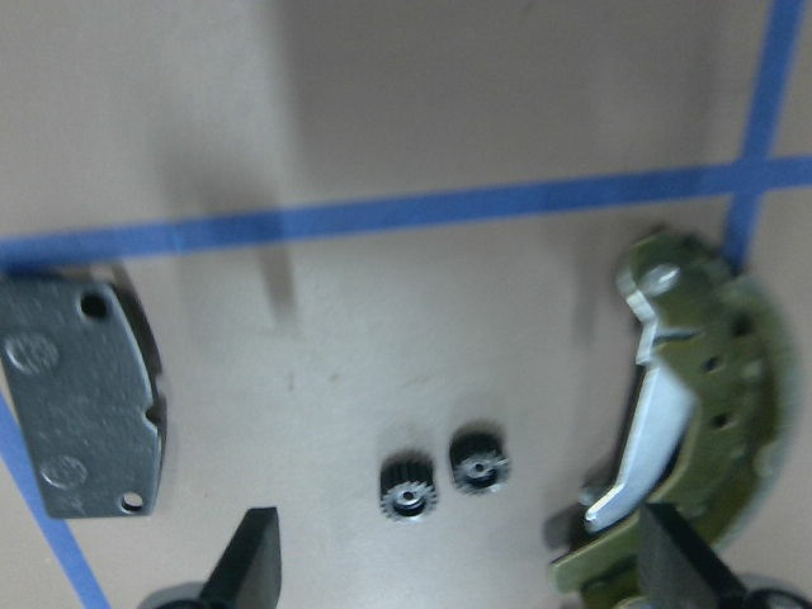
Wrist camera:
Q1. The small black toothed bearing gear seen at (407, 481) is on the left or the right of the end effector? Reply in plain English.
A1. Left for the small black toothed bearing gear seen at (407, 481).

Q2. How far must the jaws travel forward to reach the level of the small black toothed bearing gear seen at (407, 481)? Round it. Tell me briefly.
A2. Estimated 0.05m.

